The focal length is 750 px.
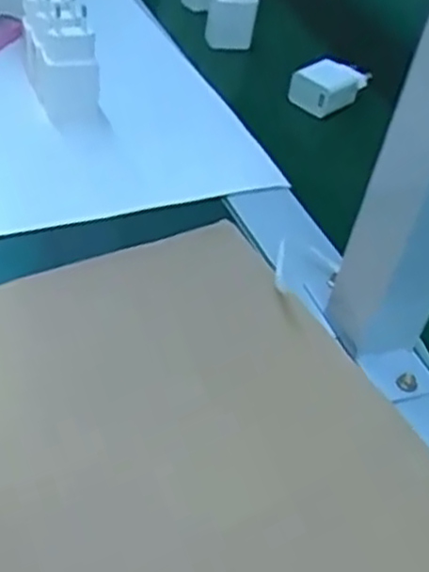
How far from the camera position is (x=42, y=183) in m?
0.666

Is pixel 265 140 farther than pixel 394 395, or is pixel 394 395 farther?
pixel 265 140

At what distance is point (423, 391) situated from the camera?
418 mm

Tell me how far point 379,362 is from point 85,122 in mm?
315

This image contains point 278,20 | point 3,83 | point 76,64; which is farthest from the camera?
point 278,20

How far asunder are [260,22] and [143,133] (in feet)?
0.597

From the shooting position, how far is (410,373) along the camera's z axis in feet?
1.379

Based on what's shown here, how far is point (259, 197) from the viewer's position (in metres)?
0.538

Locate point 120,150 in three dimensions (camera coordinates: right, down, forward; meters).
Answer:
(-0.079, -0.112, 0.637)

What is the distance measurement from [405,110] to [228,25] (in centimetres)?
40.2

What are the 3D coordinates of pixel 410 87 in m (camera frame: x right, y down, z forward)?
(0.088, -0.089, 0.354)

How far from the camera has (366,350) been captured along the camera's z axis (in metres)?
0.425

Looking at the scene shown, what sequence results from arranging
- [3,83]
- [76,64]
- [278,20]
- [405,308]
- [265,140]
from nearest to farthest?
[405,308] → [76,64] → [3,83] → [278,20] → [265,140]

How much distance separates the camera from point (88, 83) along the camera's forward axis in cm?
56.3

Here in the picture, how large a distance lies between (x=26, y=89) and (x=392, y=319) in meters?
0.352

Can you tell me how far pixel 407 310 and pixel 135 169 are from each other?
32.2 cm

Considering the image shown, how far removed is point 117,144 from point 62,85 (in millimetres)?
80

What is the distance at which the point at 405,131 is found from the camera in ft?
1.186

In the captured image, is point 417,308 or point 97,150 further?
point 97,150

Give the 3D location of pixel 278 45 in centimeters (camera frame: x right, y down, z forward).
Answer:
(6.0, -22.8, 74.3)

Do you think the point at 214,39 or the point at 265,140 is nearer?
the point at 214,39

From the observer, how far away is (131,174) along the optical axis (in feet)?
2.165

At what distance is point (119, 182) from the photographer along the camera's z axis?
2.191 ft
